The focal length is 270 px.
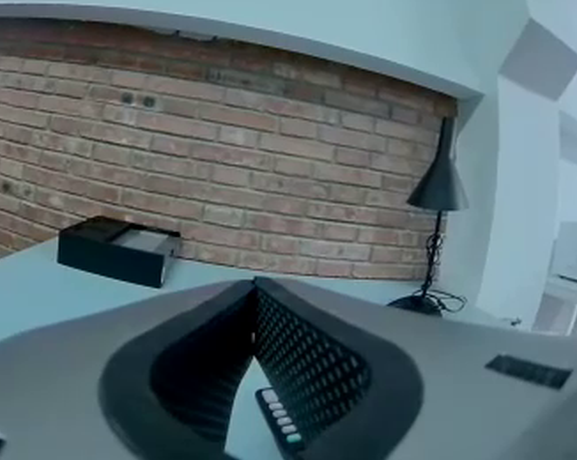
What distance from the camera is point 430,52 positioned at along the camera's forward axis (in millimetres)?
651

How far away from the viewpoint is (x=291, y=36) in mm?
559

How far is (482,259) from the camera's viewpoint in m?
0.781

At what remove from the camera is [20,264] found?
0.415m

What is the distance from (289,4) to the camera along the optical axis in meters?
0.531

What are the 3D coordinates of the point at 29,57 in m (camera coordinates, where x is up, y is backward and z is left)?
(0.494, -0.495, 0.842)

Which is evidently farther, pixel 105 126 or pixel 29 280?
pixel 105 126

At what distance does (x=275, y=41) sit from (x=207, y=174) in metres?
0.421

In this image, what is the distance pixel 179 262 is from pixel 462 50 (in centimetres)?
111.0

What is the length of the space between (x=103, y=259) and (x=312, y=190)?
57.5cm

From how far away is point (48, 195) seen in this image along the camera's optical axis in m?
0.624

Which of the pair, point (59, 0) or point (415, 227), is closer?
point (59, 0)

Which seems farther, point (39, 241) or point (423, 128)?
point (423, 128)

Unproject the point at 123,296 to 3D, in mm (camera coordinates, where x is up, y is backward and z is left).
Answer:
(-145, -476, 312)

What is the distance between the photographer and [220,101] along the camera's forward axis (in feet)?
2.217

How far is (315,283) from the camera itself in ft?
2.652

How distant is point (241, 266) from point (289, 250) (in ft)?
0.483

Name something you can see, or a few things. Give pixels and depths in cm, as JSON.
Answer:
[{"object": "red brick wall", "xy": [220, 144], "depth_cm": 70.4}, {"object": "black rectangular box", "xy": [117, 250], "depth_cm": 51.3}, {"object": "black desk lamp", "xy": [439, 188], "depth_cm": 56.2}]
